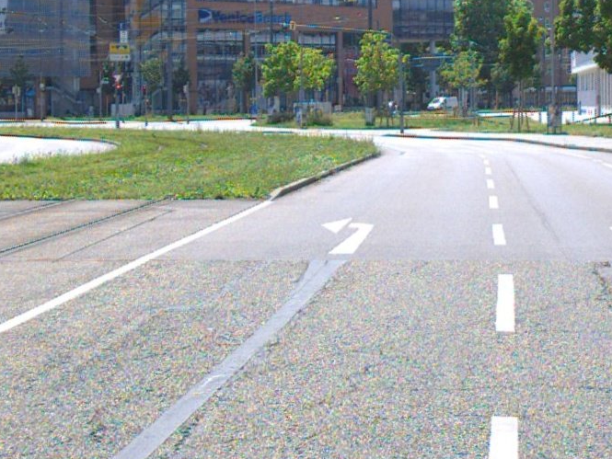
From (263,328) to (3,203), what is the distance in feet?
44.2

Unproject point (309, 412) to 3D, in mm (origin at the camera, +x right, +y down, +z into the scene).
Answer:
(22, 837, 7277)

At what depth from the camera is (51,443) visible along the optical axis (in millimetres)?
6764

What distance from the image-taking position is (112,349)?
30.0 feet

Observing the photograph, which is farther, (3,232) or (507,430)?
(3,232)

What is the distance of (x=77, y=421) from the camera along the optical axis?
283 inches

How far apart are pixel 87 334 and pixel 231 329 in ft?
3.04

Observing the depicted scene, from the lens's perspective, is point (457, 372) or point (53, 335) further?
point (53, 335)

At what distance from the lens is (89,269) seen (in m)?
13.6

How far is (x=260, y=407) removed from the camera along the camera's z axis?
7.47 meters

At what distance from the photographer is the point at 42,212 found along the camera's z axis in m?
21.0

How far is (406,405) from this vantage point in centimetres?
748

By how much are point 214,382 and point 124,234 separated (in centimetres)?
931

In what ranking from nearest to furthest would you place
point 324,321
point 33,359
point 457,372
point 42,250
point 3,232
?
point 457,372 < point 33,359 < point 324,321 < point 42,250 < point 3,232

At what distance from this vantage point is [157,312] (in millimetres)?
10880

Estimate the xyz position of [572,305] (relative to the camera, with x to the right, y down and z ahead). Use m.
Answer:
(1.96, 0.54, 10.89)

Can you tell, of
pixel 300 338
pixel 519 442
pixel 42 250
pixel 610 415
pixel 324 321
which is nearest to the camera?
pixel 519 442

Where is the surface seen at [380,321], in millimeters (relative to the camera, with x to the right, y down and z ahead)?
(509, 599, 10208)

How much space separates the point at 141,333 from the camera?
9.88 metres

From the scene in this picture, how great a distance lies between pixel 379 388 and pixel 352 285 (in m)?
4.22

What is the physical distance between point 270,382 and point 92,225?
431 inches

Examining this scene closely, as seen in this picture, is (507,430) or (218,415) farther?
(218,415)

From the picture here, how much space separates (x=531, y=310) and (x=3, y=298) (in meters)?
4.08
